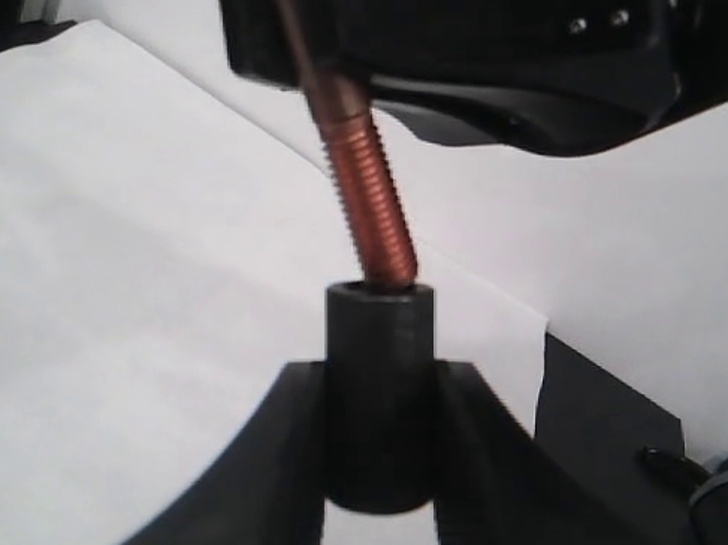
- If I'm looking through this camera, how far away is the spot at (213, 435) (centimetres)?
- 47.1 centimetres.
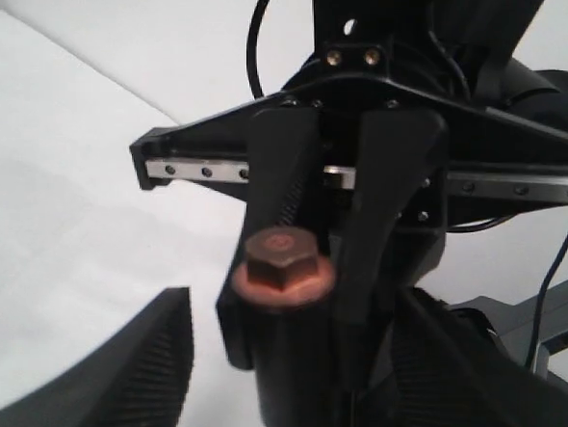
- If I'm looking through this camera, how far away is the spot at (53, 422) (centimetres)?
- 6.5 centimetres.
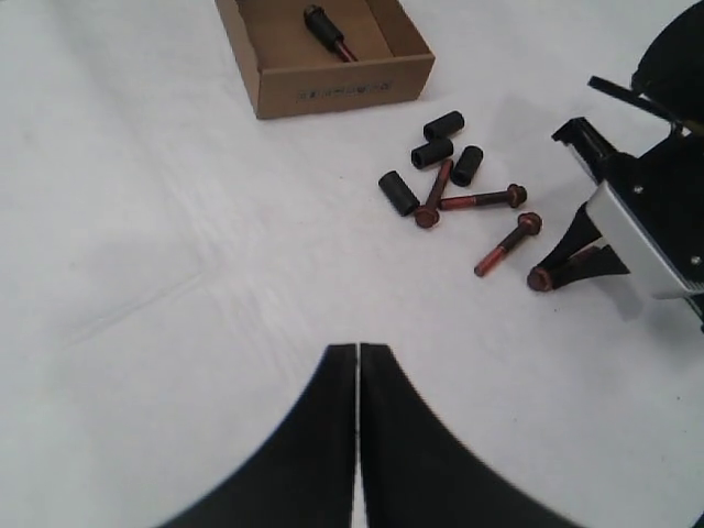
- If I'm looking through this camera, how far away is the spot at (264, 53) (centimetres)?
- 47.0 centimetres.
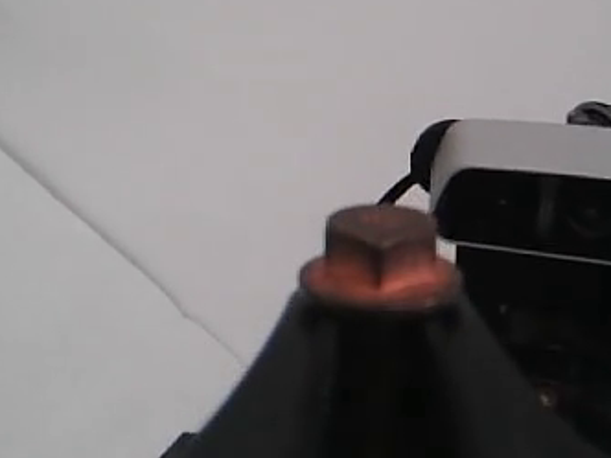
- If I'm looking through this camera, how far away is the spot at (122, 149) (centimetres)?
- 75.6 centimetres.
